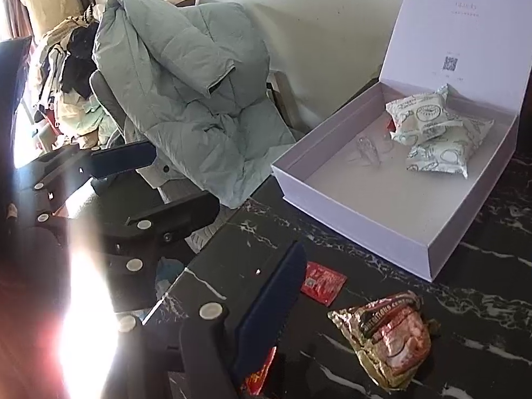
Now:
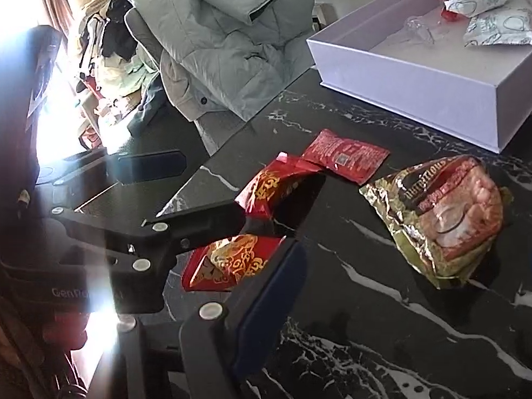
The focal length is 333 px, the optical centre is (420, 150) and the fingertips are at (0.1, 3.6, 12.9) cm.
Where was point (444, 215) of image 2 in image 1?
[391, 344]
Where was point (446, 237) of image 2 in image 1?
[393, 360]
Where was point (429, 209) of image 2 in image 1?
[380, 339]
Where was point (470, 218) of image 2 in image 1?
[408, 347]
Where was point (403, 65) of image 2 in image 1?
[354, 213]
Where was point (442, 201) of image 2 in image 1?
[389, 334]
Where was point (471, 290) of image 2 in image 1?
[413, 385]
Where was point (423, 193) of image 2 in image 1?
[375, 326]
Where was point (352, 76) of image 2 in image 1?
[312, 205]
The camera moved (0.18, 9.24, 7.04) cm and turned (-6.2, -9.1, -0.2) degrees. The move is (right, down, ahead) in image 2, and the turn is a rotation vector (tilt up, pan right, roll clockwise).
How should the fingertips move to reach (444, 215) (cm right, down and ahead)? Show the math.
In image 1: (391, 344)
Lens distortion: too large to triangulate
Estimated depth ≈ 17.5 cm
Right of the camera = (x − centre x) × depth ÷ focal length = (444 − 420) × 17.5 ÷ 333 = 1.3 cm
Down from the camera = (y − centre y) × depth ÷ focal length = (215 − 150) × 17.5 ÷ 333 = 3.4 cm
Offset = (right, down, depth) − fingertips = (1.3, 3.4, 17.5) − (0.1, 3.6, 12.9) = (1.2, -0.2, 4.6) cm
If I closed now, would that point be between the fingertips? no
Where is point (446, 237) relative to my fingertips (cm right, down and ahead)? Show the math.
In image 1: (393, 360)
Lens distortion: too large to triangulate
Estimated depth ≈ 16.4 cm
Right of the camera = (x − centre x) × depth ÷ focal length = (446 − 420) × 16.4 ÷ 333 = 1.3 cm
Down from the camera = (y − centre y) × depth ÷ focal length = (237 − 150) × 16.4 ÷ 333 = 4.3 cm
Offset = (right, down, depth) − fingertips = (1.3, 4.3, 16.4) − (0.1, 3.6, 12.9) = (1.2, 0.7, 3.5) cm
If I closed now, would that point be between the fingertips? no
